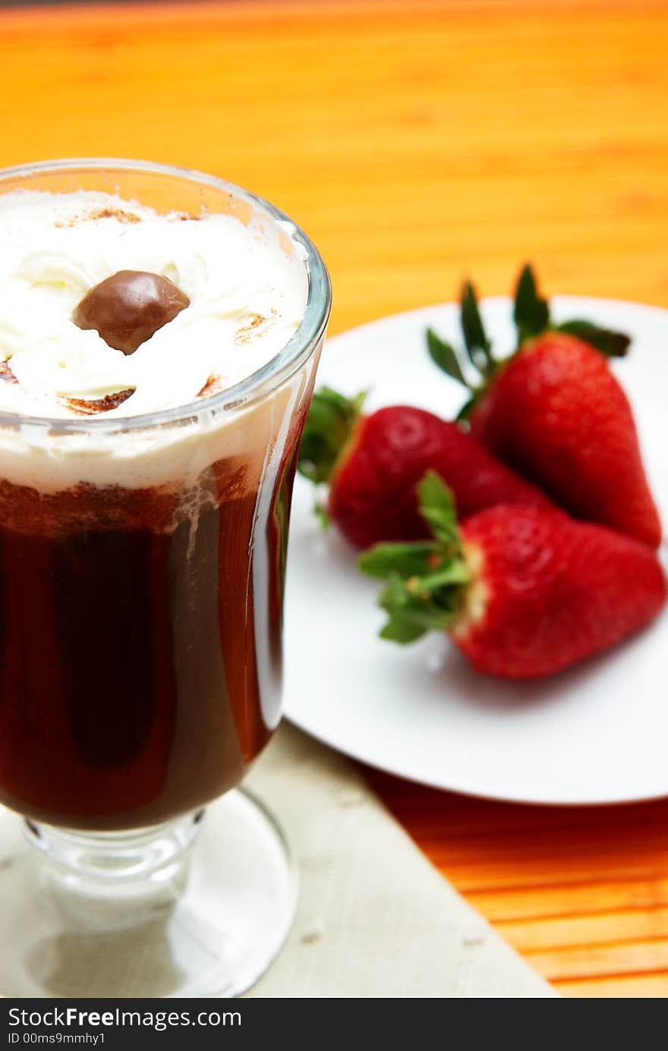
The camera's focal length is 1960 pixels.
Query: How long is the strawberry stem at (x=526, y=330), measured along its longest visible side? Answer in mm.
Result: 39
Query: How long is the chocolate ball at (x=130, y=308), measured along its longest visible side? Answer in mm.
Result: 16
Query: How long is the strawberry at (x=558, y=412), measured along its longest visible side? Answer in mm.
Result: 64
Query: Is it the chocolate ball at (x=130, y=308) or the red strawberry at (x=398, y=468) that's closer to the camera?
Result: chocolate ball
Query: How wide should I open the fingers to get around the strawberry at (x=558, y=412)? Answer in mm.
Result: 35
